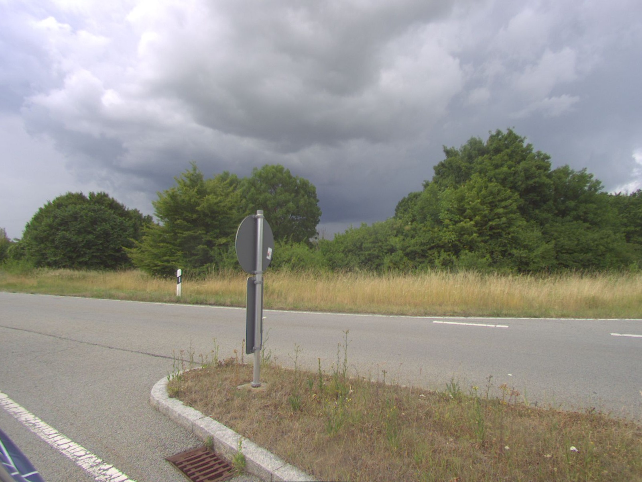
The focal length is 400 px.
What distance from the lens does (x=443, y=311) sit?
36.1ft

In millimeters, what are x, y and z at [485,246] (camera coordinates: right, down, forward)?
(9457, 286, 23160)

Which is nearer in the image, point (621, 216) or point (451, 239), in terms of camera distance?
point (451, 239)

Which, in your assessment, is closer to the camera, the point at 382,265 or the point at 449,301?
the point at 449,301

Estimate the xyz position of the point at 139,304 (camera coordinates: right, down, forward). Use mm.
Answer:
(-5829, 1972, 12773)

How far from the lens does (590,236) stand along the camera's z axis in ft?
77.9

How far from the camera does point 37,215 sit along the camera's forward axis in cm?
4253

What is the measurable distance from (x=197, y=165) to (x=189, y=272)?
6.09 metres

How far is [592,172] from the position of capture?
89.5 feet

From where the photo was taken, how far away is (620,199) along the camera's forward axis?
1202 inches

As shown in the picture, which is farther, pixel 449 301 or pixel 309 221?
pixel 309 221

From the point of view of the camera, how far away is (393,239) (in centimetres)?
2344

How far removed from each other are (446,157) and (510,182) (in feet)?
22.0

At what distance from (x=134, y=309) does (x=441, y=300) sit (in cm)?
929

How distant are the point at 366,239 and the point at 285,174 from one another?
365 inches

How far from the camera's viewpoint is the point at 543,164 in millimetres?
25993

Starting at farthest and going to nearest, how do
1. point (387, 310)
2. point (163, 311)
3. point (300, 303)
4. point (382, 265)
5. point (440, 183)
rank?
1. point (440, 183)
2. point (382, 265)
3. point (300, 303)
4. point (387, 310)
5. point (163, 311)

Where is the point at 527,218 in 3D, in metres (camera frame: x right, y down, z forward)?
(13.00, -1.38, 25.50)

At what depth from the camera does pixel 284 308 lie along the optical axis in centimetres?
1138

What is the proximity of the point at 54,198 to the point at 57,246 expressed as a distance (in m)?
14.1

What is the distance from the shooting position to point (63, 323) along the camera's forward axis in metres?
8.30

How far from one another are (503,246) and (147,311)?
19771mm

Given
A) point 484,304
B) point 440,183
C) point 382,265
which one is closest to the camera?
point 484,304
